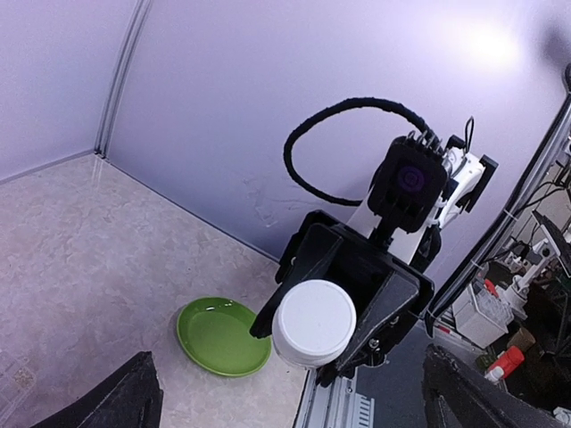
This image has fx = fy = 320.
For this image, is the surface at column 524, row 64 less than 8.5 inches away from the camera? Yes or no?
No.
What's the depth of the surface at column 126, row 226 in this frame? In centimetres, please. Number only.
57.2
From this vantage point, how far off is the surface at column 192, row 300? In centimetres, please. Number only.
50.0
